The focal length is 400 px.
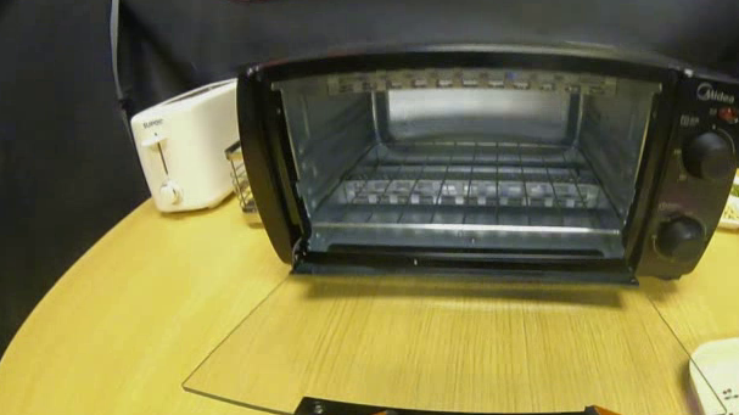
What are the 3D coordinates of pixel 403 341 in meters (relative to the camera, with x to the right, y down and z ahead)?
(0.019, 0.100, 0.244)

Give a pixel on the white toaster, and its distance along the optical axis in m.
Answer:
[184, 146], 0.425 m

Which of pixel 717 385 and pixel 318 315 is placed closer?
pixel 717 385

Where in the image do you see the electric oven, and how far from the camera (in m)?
(504, 162), 0.393 m

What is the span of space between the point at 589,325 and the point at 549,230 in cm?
9.0

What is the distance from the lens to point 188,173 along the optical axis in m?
0.442

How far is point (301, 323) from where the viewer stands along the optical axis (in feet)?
0.912

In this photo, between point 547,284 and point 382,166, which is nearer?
point 547,284

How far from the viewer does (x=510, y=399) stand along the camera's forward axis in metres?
0.184

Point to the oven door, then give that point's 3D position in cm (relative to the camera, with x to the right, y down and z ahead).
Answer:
(454, 343), at (5.2, 10.0, 23.4)

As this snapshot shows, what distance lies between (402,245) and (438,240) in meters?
0.028

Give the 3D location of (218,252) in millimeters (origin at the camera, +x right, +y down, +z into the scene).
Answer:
(-163, 47, 391)

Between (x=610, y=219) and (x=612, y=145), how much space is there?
7.0 cm

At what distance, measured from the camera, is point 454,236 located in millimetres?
288

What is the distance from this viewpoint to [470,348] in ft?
0.746

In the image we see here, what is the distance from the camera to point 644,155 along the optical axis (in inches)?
7.76

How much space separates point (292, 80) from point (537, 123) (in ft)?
1.062

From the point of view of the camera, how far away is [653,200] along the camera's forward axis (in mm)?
201

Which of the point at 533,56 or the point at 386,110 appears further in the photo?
the point at 386,110

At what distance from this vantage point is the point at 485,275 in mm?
269
